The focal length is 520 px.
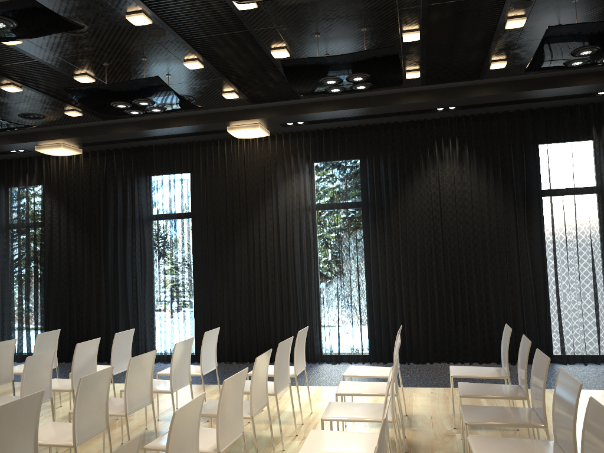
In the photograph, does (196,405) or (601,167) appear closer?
(196,405)

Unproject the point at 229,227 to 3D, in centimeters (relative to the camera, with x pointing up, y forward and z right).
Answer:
(-1, 801, -112)

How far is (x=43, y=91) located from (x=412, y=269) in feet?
17.2

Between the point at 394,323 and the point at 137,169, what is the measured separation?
472 centimetres

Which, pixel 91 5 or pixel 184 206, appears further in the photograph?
pixel 184 206

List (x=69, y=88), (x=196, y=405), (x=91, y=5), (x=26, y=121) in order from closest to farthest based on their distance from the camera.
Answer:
(x=196, y=405) < (x=91, y=5) < (x=69, y=88) < (x=26, y=121)

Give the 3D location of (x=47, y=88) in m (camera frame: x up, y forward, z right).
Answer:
(1.63, 6.16, -3.00)

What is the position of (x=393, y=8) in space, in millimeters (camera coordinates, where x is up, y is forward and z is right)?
(1873, 4496, 788)

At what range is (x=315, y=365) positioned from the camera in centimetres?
762

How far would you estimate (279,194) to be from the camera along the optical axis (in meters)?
7.86

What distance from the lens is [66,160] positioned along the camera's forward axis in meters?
8.72

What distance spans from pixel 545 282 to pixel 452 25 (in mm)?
3813

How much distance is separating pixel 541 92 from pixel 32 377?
20.9 ft

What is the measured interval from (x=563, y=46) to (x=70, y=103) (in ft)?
18.7

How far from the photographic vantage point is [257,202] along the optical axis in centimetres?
808

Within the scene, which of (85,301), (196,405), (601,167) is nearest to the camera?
(196,405)

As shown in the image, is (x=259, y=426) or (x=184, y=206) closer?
(x=259, y=426)

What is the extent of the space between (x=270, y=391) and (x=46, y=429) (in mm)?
1677

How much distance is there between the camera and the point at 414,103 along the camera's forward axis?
6821 mm

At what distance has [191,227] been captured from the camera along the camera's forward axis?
27.0ft

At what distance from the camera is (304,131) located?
7.85m

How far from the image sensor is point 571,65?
4.87 meters

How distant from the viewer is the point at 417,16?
4661mm
